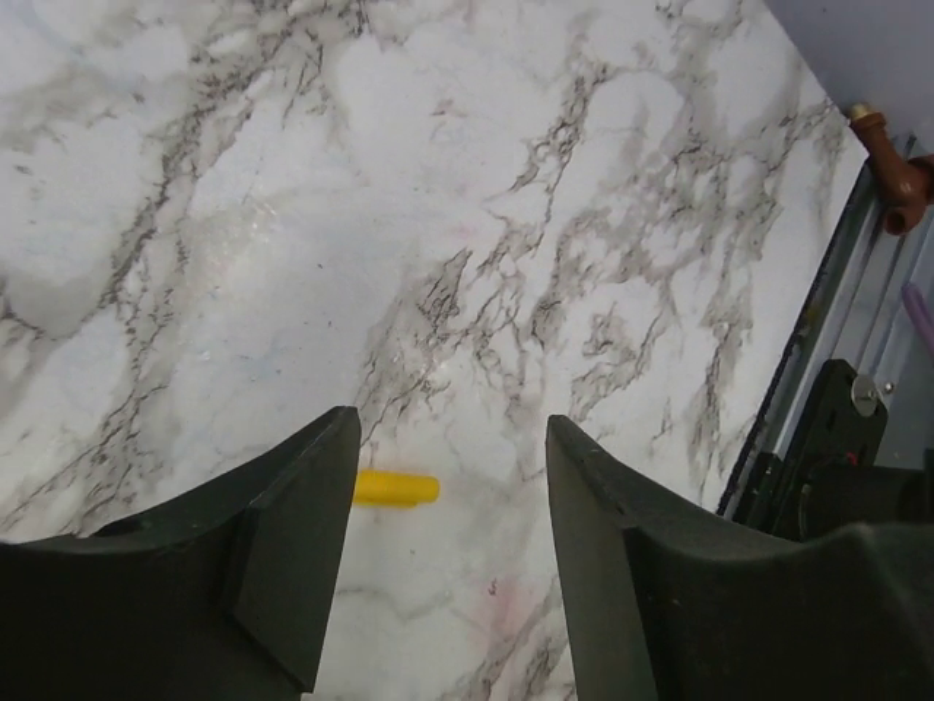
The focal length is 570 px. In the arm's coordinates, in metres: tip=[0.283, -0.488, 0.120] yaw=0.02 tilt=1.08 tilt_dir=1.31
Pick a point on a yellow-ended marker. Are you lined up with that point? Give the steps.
Yellow-ended marker: at (381, 488)
Going straight down, the gripper lands at: (347, 432)
Offset right in the picture ≈ 0.012 m
Offset up in the picture ≈ -0.022 m
Picture right, in the arm's axes = (cos(yaw), sin(yaw)) = (cos(0.02), sin(0.02)) = (1.000, 0.020)
Picture up, in the arm's axes = (-sin(yaw), cos(yaw)) = (-0.020, 1.000)
Move = offset right · picture right + offset up · picture up = 0.012 · (1.000, 0.020) + (-0.022) · (-0.020, 1.000) = (0.012, -0.022) m
New position = tip + move = (0.283, -0.488) + (0.012, -0.022) = (0.295, -0.510) m
Length of the move = √(0.012² + (-0.022)²) = 0.025 m
Lined up (within 0.02 m)? 0.025 ≥ 0.02, so no
